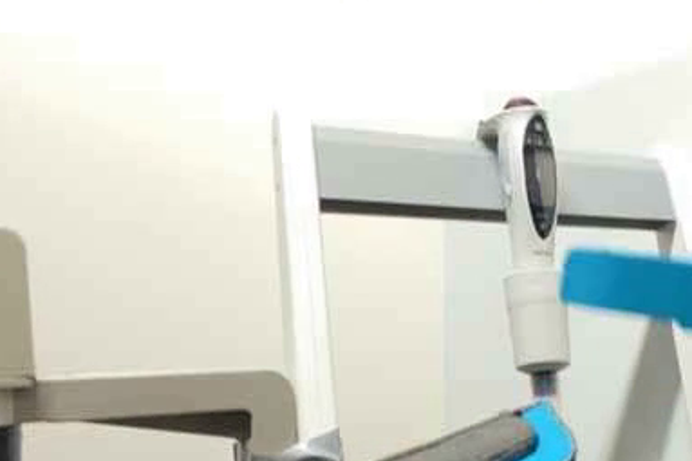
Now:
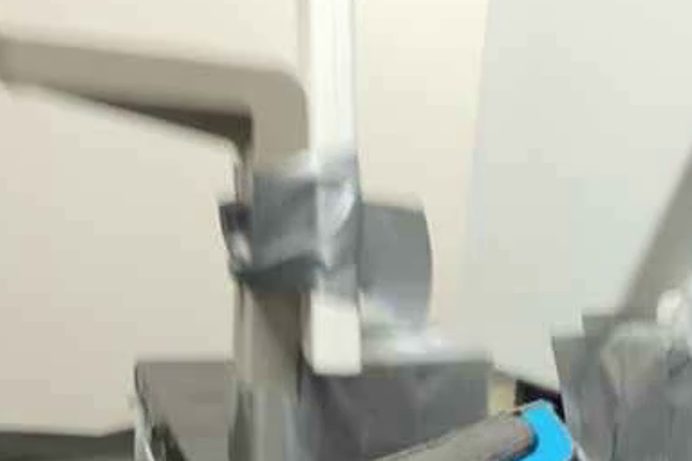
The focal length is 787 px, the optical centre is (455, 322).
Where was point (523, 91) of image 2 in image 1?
[482, 315]
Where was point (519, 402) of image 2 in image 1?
out of view
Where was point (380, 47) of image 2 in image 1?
[354, 271]
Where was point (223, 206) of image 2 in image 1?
out of view
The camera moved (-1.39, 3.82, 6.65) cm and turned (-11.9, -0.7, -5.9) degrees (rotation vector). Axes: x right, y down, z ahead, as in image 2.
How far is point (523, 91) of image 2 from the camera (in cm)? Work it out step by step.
Same point in image 1: (482, 315)
Lens distortion: small
Without the rotation = (482, 315) rotated by (11.9, 0.7, 5.9) degrees = (502, 153)
Parallax in y = 153 - 91 = 62 px
Pixels from centre = 153 - 322 = -169 px
Depth = (focal length × move down - pixels from centre × move ahead) / parallax = (787 × 3.82 - (-169) × 6.65) / 62 = (3006.34 - (-1123.85)) / 62 = 4130.19 / 62 = 66.6 cm
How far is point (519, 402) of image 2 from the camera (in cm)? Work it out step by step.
Same point in image 1: out of view, so can't triangulate
Depth ≈ 73.6 cm
